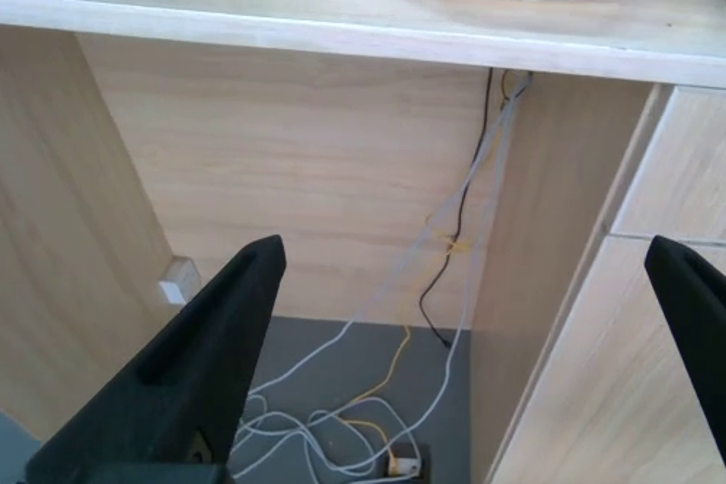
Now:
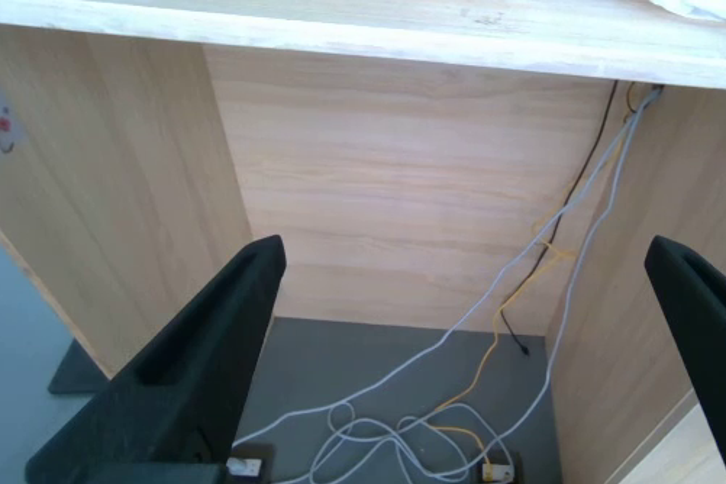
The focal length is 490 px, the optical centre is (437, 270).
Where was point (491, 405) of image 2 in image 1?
[406, 399]
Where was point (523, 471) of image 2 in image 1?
[431, 465]
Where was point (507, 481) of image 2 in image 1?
[413, 475]
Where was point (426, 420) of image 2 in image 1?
[338, 414]
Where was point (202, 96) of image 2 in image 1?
[77, 85]
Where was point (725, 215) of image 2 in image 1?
[552, 201]
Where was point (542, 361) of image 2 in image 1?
[463, 356]
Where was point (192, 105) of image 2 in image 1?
[62, 93]
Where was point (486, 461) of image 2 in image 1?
[390, 454]
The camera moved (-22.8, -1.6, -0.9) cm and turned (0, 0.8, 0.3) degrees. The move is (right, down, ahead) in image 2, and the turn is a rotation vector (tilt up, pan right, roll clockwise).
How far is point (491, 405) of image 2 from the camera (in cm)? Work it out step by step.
Same point in image 1: (406, 399)
Lens distortion: small
Corrected for the turn = (406, 399) rotated by (0, -0.8, -0.3) degrees = (400, 399)
Disparity in x = 400 − 491 = -91 px
Pixels from centre = 400 − 437 = -37 px
Depth = (focal length × move right − pixels from centre × move ahead) ÷ disparity = (490 × (-22.8) − (-37) × (-0.9)) ÷ (-91) = (-11172 − 33.3) ÷ (-91) = -11205.3 ÷ (-91) = 123.1 cm
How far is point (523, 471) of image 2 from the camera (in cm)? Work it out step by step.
Same point in image 1: (431, 465)
Lens distortion: small
Corrected for the turn = (431, 465) rotated by (0, -0.8, -0.3) degrees = (425, 465)
Disparity in x = 425 − 523 = -98 px
Pixels from centre = 425 − 437 = -12 px
Depth = (focal length × move right − pixels from centre × move ahead) ÷ disparity = (490 × (-22.8) − (-12) × (-0.9)) ÷ (-98) = (-11172 − 10.8) ÷ (-98) = -11182.8 ÷ (-98) = 114.1 cm
